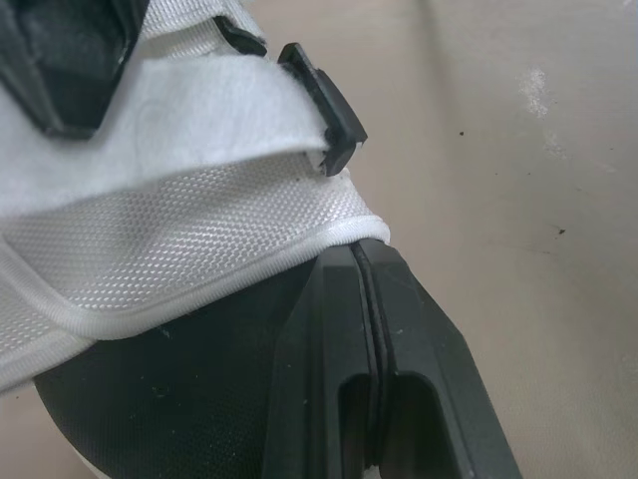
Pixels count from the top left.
pixel [110, 346] further than 20 cm from cam
Yes or no?
no
Not the pixel distance, the real one: how far is pixel [110, 346] from pixel [81, 257]? In centimeters, please. Tell me briefly.
Going straight from pixel [110, 346] to pixel [81, 257] covers 2.3 cm.
Assess if pixel [477, 276] is at a larger distance from the camera than pixel [322, 197]. Yes or no?
yes
Which one is more distant from the lens: pixel [89, 364] or pixel [535, 331]? Use a full sentence.
When pixel [89, 364] and pixel [535, 331] are compared by camera distance, the farther is pixel [535, 331].
Depth reading at pixel [81, 257]? In centimeters, please. Tell me briefly.
The camera's distance to pixel [81, 257] comes out to 9.0 cm.
is pixel [210, 316] closer than 4 cm to the camera
Yes or no?
no
Can you estimate how far pixel [477, 276] is from pixel [210, 316]? In centimeters, please. Tell me briefly.
Going straight from pixel [210, 316] to pixel [477, 276] covers 11.2 cm.
